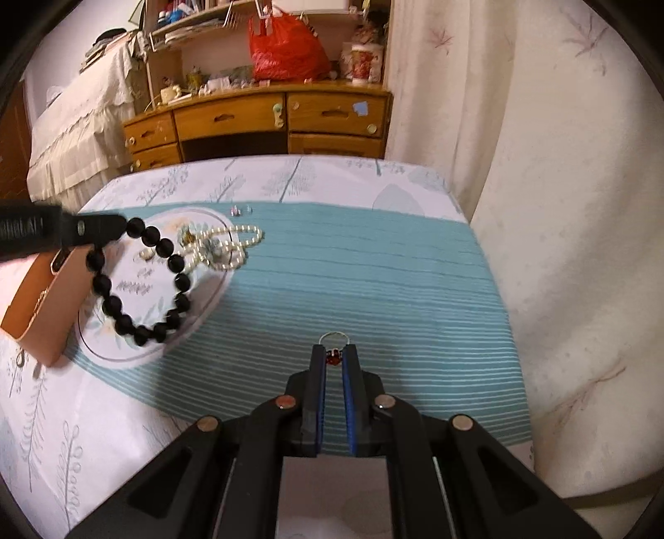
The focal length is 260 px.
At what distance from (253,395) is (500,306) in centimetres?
20.5

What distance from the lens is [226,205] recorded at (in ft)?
0.871

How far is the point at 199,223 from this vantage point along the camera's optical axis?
0.244 metres

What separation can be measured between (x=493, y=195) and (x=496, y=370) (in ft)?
0.559

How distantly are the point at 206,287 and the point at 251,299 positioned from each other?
0.142 ft

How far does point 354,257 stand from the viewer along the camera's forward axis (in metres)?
0.215

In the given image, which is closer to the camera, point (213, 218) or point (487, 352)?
point (487, 352)

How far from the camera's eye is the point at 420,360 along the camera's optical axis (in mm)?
156

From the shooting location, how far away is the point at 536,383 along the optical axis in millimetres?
144

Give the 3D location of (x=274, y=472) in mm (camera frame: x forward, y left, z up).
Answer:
(46, 14, -43)

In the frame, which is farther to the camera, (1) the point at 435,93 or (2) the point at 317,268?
(1) the point at 435,93

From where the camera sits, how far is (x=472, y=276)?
0.206m

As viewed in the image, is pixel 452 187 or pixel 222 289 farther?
pixel 452 187

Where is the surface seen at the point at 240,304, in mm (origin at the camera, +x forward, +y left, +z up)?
(180, 69, -14)

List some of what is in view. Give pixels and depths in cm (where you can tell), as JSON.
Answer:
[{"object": "pearl necklace", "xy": [226, 247]}, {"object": "bracelet", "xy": [143, 282]}, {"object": "pink jewelry box", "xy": [46, 299]}, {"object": "red stone", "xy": [333, 357], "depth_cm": 13.0}]

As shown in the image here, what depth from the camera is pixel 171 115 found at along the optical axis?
700 millimetres

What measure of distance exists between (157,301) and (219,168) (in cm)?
25.3

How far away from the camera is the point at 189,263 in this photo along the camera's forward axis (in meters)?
0.205
